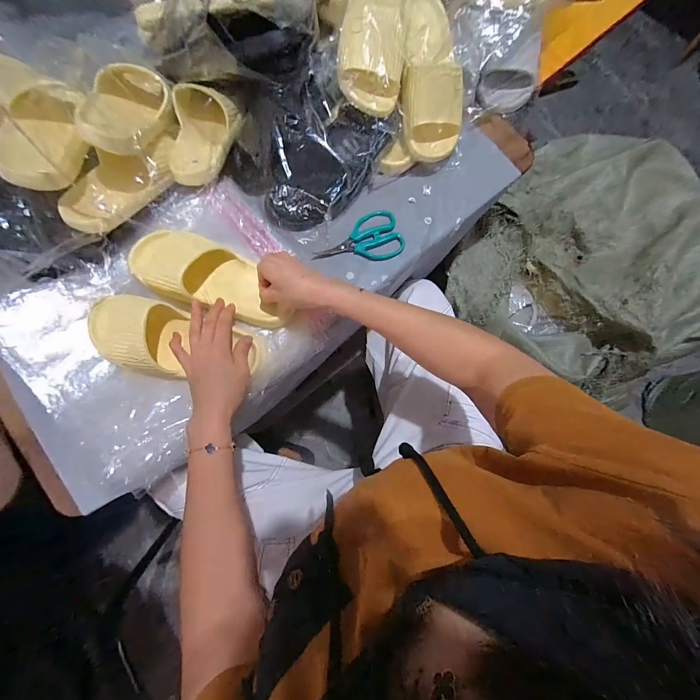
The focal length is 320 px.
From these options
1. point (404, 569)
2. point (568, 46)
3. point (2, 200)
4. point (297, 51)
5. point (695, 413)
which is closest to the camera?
point (404, 569)

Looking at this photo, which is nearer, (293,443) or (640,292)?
(640,292)

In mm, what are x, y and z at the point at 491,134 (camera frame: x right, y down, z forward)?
(267, -407, 602)

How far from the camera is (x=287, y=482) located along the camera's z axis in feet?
1.904

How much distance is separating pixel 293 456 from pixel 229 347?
2.459 ft

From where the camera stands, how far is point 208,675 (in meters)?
0.294

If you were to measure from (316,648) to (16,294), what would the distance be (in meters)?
0.578

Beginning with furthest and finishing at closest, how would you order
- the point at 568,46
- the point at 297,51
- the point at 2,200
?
1. the point at 568,46
2. the point at 297,51
3. the point at 2,200

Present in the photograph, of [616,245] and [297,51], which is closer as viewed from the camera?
[297,51]

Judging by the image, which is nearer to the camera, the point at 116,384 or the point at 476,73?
the point at 116,384

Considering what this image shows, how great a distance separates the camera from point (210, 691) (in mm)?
253

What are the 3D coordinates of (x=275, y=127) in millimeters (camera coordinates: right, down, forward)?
(-113, -339, 487)

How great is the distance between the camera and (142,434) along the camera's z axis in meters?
0.446

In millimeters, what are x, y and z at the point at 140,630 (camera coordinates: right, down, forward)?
(-486, 651, 742)

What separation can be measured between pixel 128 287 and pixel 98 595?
26.98 inches

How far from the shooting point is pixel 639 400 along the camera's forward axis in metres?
1.200

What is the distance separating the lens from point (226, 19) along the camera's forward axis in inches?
20.88

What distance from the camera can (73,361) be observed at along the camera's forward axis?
47.3 cm

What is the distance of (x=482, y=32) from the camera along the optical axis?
0.526 m

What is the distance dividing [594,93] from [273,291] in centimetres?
199.0

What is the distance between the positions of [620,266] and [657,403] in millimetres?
734

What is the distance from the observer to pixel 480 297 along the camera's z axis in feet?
2.510

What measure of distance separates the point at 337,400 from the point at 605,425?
97.2 cm
